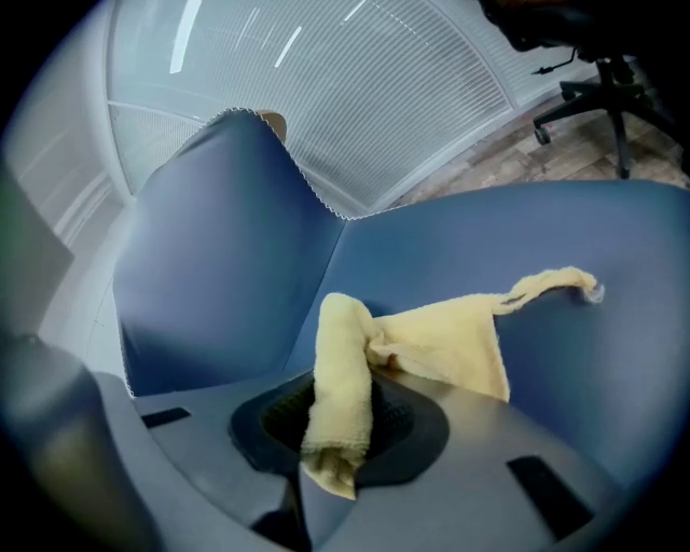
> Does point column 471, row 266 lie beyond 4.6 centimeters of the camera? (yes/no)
yes
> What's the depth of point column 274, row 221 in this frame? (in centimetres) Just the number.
19.2
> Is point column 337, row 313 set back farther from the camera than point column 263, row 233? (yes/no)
no
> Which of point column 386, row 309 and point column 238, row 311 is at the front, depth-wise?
point column 386, row 309
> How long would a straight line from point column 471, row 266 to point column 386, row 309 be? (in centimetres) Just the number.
6.7
